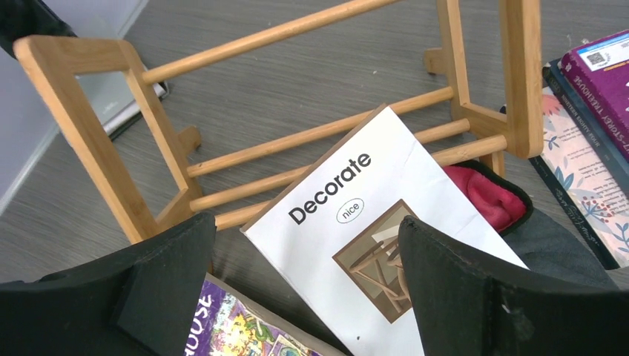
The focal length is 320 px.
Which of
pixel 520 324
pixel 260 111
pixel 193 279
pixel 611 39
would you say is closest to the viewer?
pixel 520 324

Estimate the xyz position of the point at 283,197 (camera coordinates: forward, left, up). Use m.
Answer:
(0.262, 0.022, -0.013)

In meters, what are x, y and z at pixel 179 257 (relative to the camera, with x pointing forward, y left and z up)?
(0.110, 0.045, -0.026)

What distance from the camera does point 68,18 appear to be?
0.573 m

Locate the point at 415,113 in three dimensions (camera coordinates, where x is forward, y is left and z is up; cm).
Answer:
(41.1, -13.5, 8.7)

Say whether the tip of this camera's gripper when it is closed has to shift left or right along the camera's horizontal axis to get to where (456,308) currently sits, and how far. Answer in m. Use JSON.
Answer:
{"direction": "right", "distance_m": 0.045}

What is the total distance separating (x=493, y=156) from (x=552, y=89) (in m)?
0.128

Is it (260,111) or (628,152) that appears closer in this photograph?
(628,152)

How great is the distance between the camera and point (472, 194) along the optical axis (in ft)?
1.148

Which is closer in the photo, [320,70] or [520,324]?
[520,324]

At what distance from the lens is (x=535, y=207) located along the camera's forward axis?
34.4cm

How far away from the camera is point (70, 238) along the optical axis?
446 millimetres

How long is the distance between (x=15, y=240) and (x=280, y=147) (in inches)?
16.61

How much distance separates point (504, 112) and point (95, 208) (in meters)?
0.557

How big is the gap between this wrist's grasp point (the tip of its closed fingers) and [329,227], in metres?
0.117

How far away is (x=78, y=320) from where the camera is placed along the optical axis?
0.206 feet

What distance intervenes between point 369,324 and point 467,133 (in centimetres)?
25.8

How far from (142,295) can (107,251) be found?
1.357 feet

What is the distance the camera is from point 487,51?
0.424 m

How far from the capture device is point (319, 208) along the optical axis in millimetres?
262

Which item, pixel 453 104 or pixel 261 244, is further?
pixel 453 104

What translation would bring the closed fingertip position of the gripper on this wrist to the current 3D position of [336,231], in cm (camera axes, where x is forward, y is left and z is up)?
(11.4, -2.4, -2.3)

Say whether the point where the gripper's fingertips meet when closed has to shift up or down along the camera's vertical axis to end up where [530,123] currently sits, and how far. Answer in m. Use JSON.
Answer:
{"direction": "up", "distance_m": 0.063}

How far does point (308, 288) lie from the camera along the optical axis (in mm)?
268

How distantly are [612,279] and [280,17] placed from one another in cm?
54.1

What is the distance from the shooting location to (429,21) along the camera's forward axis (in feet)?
1.509

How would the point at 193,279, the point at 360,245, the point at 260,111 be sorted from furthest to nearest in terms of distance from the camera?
the point at 260,111 → the point at 360,245 → the point at 193,279
